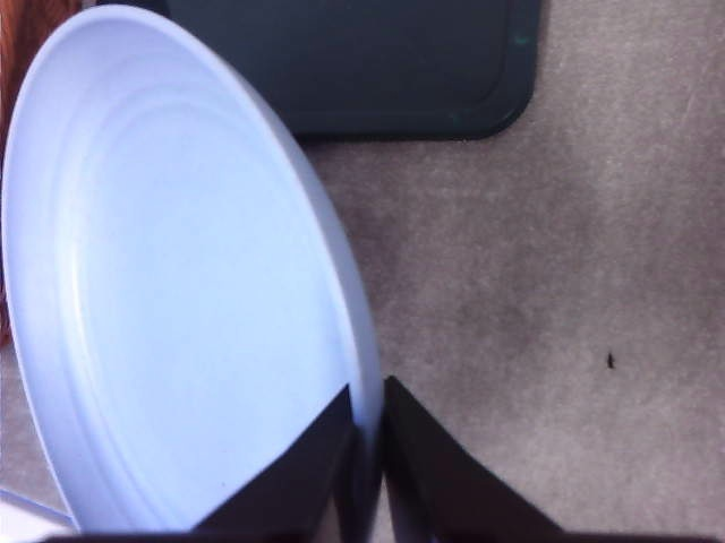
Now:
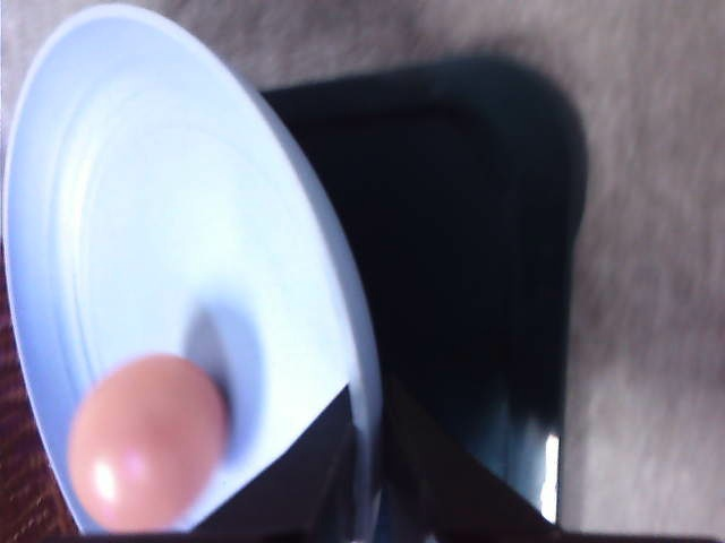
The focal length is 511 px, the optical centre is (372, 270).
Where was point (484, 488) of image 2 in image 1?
on the gripper
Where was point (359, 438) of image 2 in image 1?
on the gripper
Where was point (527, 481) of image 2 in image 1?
out of view
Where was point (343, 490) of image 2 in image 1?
on the gripper
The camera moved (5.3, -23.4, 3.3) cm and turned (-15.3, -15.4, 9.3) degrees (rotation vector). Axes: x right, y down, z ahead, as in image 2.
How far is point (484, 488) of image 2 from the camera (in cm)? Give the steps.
Same point in image 1: it moves with the camera, so can't triangulate
Estimated depth ≈ 7.5 cm
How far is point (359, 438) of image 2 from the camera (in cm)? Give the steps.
Same point in image 1: it moves with the camera, so can't triangulate
Estimated depth ≈ 9.5 cm
